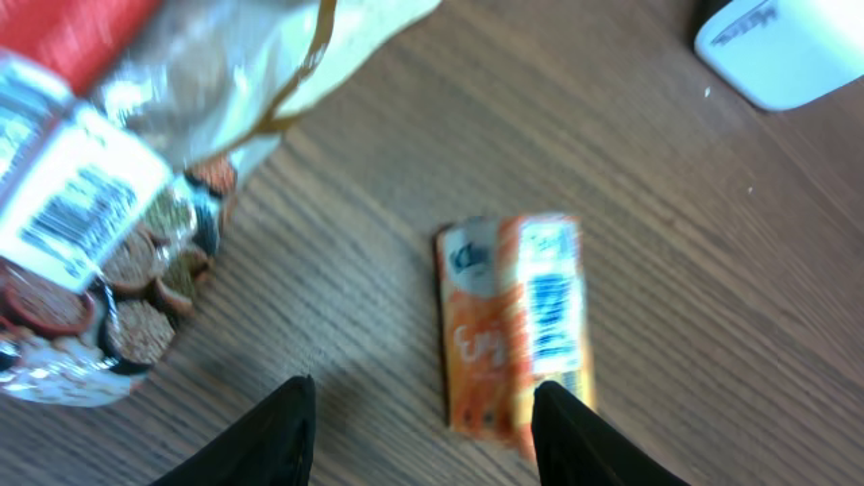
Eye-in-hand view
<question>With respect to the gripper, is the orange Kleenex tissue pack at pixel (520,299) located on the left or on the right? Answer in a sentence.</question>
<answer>Aligning the TCP with the orange Kleenex tissue pack at pixel (520,299) requires a shift to the right.</answer>
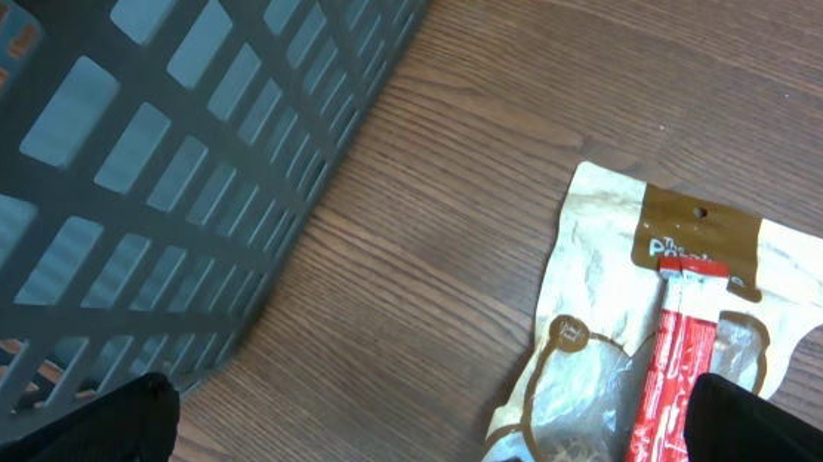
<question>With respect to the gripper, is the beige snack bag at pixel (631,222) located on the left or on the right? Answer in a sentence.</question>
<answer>Aligning the TCP with the beige snack bag at pixel (631,222) requires a shift to the right.</answer>
